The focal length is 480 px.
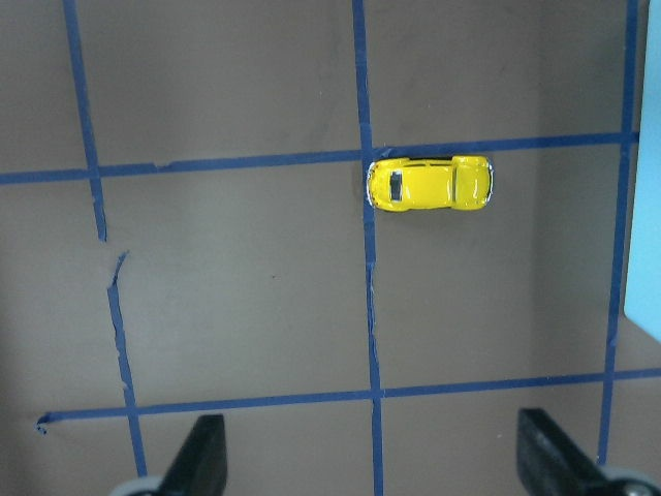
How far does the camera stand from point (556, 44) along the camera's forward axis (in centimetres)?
41.5

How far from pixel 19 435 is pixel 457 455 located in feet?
1.479

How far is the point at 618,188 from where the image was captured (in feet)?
1.456

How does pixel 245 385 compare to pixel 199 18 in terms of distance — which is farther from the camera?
pixel 245 385

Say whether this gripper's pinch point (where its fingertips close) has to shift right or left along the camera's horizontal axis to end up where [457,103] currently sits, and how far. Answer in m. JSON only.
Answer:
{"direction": "right", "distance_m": 0.096}

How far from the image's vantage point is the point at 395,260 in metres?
0.454

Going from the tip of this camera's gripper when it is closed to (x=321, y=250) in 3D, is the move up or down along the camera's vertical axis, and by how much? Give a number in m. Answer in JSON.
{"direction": "up", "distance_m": 0.055}

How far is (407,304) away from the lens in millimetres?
463

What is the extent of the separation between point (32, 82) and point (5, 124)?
0.148 ft

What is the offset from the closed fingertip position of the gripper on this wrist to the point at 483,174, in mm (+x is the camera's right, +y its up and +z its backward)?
(117, 121, -254)

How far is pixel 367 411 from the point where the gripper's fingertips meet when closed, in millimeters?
346

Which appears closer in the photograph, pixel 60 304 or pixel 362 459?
pixel 60 304

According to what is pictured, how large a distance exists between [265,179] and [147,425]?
27.9cm

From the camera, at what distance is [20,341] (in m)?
0.460

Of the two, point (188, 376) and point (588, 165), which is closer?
point (588, 165)

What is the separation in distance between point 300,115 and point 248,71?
5.7 centimetres

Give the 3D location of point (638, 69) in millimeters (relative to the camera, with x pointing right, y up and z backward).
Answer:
(268, 155, -421)

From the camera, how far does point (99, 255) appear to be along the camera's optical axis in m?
0.444

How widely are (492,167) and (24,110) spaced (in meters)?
0.418

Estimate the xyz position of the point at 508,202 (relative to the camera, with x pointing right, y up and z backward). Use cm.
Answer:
(16.0, 4.0, -44.5)

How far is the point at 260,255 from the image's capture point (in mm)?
449

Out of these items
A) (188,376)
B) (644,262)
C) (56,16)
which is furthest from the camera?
(188,376)

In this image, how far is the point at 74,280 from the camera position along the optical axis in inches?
17.66

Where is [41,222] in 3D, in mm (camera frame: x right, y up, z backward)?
(-270, 20, -436)

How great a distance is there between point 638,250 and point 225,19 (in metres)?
0.423

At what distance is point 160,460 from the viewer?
492 millimetres

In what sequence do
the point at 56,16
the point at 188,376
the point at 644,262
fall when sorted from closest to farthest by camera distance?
1. the point at 56,16
2. the point at 644,262
3. the point at 188,376
